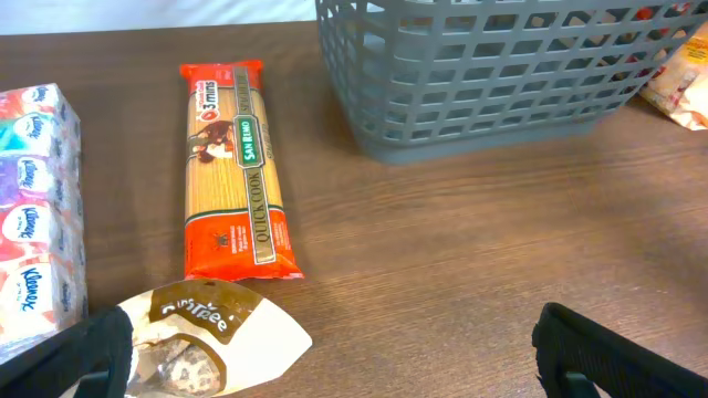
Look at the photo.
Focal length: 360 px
Looking from the camera, how much further away is the basket at (497, 76) than pixel (413, 19)? Use a full sentence.
Answer: Relative to the camera, the basket at (497, 76) is deeper than pixel (413, 19) by 5.0 cm.
Looking from the camera, how much further away is the wooden counter at (443, 254) than pixel (264, 326)? Use a full sentence.
Answer: Relative to the camera, the wooden counter at (443, 254) is deeper than pixel (264, 326) by 9.5 cm.
Estimate the distance from the camera to the orange spaghetti pack at (233, 166). Use a full sentence.
Answer: From the viewpoint of this photo, the orange spaghetti pack at (233, 166) is 34.0 cm away.
